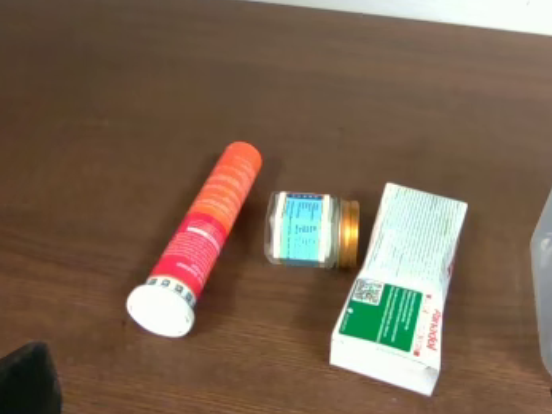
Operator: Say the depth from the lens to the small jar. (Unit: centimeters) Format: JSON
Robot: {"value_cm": 28.4}
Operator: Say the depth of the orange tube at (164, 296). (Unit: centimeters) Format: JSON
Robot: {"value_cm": 25.3}
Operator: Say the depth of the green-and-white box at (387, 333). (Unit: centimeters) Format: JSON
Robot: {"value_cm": 24.2}
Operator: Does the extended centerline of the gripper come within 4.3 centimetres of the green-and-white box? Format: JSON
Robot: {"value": false}
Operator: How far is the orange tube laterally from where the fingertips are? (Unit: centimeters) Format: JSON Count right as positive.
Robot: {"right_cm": -7.3}
